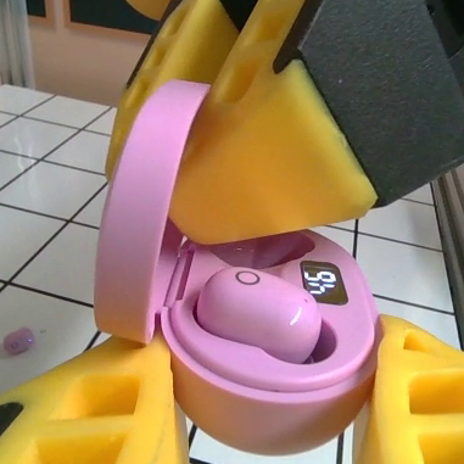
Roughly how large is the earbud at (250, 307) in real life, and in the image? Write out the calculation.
Actual size ≈ 2.0 cm
Edge pixels: (202, 289), (319, 333)
Apparent size = √((319 - 202)² + (333 - 289)²) = 125 px
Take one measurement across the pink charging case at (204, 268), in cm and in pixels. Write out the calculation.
Actual size ≈ 5.4 cm
Edge pixels: (117, 165), (342, 431)
Apparent size = √((342 - 117)² + (431 - 165)²) = 348 px
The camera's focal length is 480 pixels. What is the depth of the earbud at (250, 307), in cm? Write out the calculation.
Distance = focal length × actual size / apparent size = 480 × 2.0 / 125 = 7.7 cm
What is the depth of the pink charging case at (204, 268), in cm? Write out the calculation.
Distance = focal length × actual size / apparent size = 480 × 5.4 / 348 = 7.4 cm
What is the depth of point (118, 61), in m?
0.799
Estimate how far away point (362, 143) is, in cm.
8.8
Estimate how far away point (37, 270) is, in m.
0.440
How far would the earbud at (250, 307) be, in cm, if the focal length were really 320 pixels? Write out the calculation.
Distance = focal length × actual size / apparent size = 320 × 2.0 / 125 = 5.1 cm
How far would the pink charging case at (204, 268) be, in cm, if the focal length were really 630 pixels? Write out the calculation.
Distance = focal length × actual size / apparent size = 630 × 5.4 / 348 = 9.8 cm
